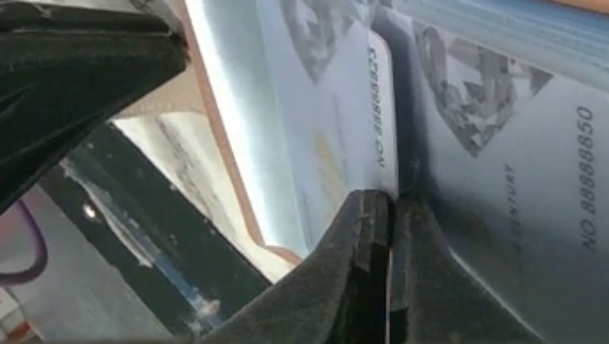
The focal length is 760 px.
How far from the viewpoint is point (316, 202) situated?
185mm

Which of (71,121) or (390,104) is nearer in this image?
(390,104)

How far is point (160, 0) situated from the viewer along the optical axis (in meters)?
0.220

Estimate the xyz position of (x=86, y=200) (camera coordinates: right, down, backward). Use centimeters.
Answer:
(-10.2, 1.3, -38.4)

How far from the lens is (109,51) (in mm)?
202

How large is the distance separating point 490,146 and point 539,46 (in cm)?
2.1

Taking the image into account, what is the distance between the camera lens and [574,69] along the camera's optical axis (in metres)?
0.101

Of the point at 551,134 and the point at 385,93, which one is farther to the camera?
the point at 385,93

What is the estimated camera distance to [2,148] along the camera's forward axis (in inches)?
8.51

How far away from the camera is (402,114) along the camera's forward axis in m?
0.142

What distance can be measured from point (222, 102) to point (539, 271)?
102 millimetres

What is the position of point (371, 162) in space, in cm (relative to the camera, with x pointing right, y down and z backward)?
(1.4, -0.2, -15.3)

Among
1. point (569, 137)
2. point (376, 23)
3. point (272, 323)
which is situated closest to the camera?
point (272, 323)

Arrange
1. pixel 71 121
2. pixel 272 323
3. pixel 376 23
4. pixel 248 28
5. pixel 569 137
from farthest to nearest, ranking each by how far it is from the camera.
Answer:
1. pixel 71 121
2. pixel 248 28
3. pixel 376 23
4. pixel 569 137
5. pixel 272 323

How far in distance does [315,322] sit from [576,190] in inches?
1.87

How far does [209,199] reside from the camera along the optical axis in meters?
0.269

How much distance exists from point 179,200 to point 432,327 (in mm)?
222

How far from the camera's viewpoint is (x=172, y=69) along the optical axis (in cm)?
21.5

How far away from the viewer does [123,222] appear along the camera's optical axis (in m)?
0.361

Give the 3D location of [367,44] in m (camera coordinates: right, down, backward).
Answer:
(0.012, -0.024, -0.140)

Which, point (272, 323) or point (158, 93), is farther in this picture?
point (158, 93)

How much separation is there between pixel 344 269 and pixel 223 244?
186mm

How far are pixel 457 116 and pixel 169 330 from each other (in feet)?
0.967
